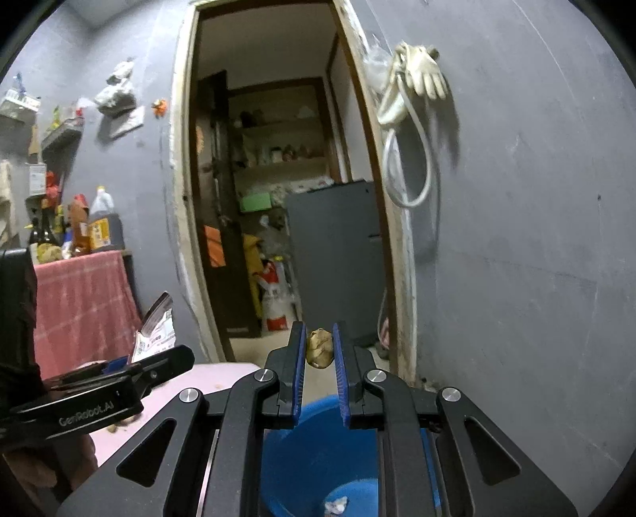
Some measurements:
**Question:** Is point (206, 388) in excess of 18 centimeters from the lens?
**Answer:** Yes.

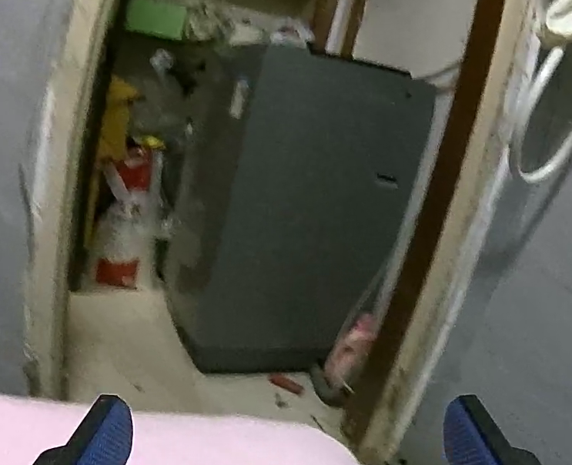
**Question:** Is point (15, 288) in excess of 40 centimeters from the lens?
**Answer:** Yes.

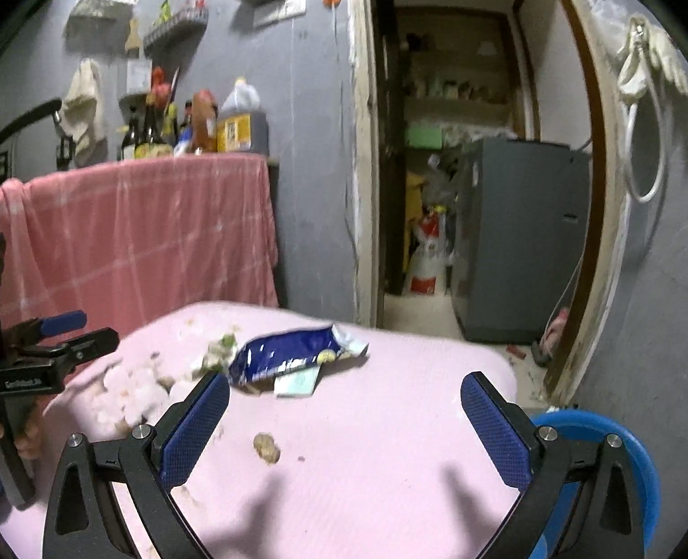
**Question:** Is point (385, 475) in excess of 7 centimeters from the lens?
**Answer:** Yes.

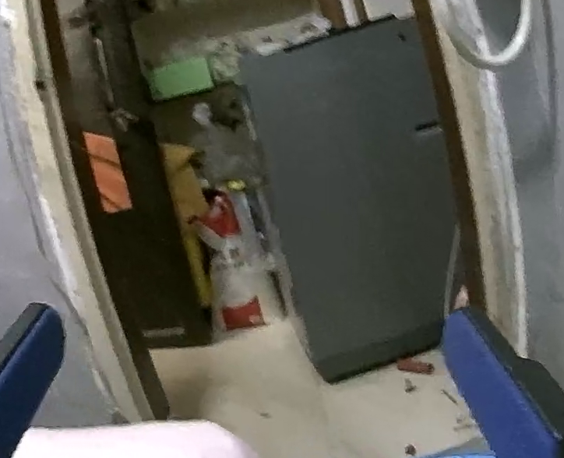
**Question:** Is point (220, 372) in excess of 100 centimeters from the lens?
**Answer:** Yes.

